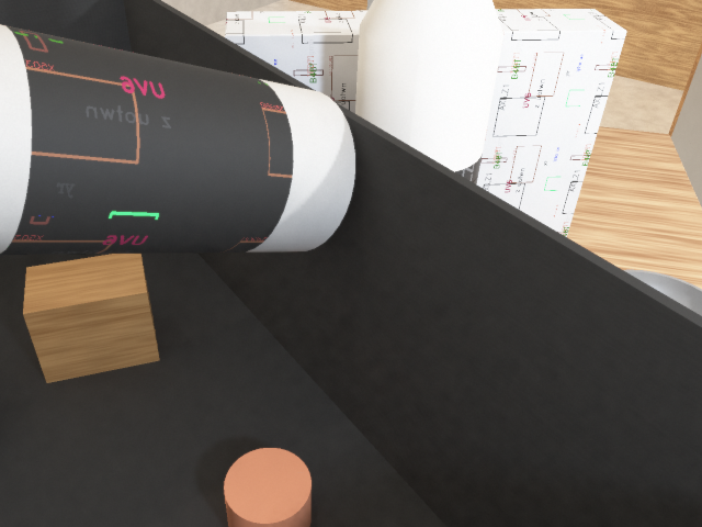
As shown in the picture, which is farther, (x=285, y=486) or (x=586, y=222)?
(x=586, y=222)

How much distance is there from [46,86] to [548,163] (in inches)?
16.65

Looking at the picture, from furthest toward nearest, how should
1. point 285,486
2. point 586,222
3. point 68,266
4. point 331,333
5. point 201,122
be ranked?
1. point 586,222
2. point 68,266
3. point 331,333
4. point 285,486
5. point 201,122

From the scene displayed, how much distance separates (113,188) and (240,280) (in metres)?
0.289

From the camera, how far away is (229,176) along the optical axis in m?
0.276

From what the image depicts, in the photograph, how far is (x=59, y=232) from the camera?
24.2 cm

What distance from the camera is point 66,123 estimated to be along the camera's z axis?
22.6cm

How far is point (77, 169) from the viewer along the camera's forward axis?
23.1 cm

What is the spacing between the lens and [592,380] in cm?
25.6

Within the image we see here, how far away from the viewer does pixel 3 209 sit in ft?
0.727

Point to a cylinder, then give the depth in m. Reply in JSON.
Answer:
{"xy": [268, 490], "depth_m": 0.362}

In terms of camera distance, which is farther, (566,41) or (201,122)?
(566,41)

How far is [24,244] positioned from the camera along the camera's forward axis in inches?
9.49

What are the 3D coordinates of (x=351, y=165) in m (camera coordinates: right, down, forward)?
(0.000, -0.049, 0.324)

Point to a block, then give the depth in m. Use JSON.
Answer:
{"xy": [90, 315], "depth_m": 0.441}

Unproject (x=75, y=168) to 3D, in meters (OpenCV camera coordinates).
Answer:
(-0.099, -0.034, 0.230)

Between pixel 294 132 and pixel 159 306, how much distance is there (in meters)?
0.285

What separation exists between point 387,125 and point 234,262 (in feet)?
0.626

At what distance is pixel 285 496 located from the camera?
35.9 centimetres
